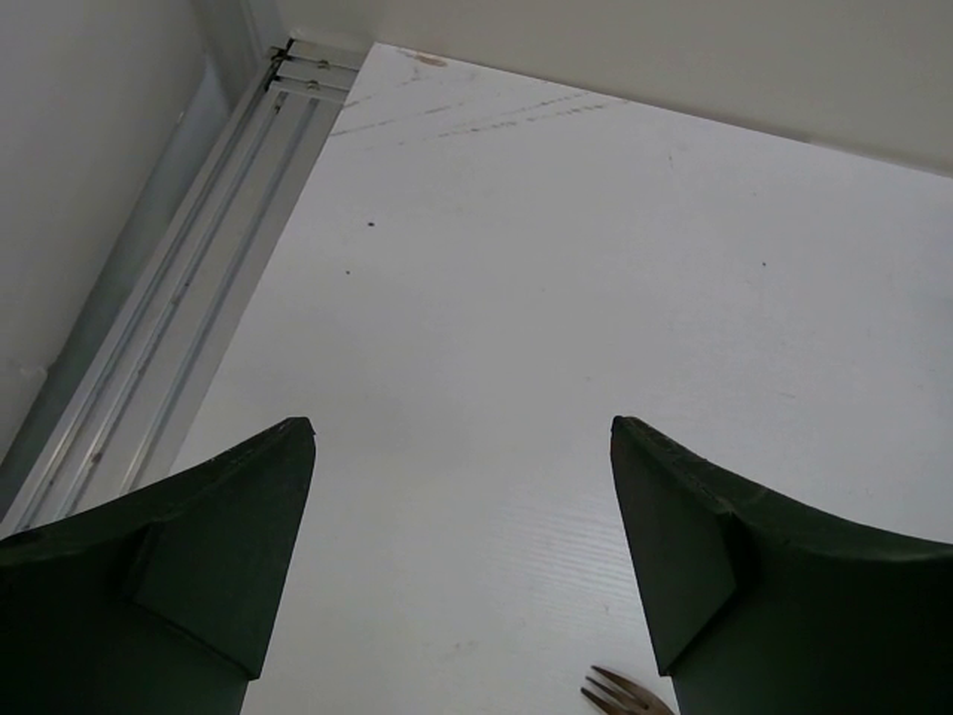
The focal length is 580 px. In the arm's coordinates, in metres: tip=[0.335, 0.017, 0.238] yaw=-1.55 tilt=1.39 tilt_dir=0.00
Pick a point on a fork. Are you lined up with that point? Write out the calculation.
Fork: at (620, 693)
Going straight down, the gripper lands at: (434, 575)
Offset right in the picture ≈ 0.107 m
Offset up in the picture ≈ -0.063 m
Picture right, in the arm's axes = (cos(yaw), sin(yaw)) = (cos(-1.55), sin(-1.55)) = (0.021, -1.000)
Picture up, in the arm's axes = (-sin(yaw), cos(yaw)) = (1.000, 0.021)
Move = offset right × picture right + offset up × picture up = 0.107 × (0.021, -1.000) + (-0.063) × (1.000, 0.021) = (-0.061, -0.108) m
Goal = tip + move = (0.335, 0.017) + (-0.061, -0.108) = (0.274, -0.091) m
Length of the move = √((-0.061)² + (-0.108)²) = 0.124 m
Lined up (within 0.02 m)? 0.124 ≥ 0.02, so no
